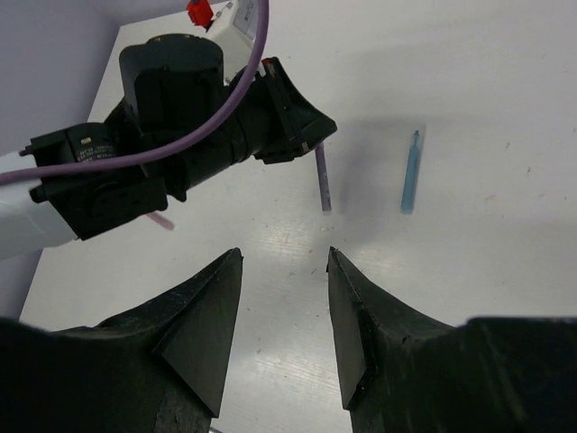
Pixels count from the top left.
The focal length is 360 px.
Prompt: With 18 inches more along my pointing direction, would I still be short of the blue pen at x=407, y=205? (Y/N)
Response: N.

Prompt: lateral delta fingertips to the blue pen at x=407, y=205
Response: Right 13.7 centimetres.

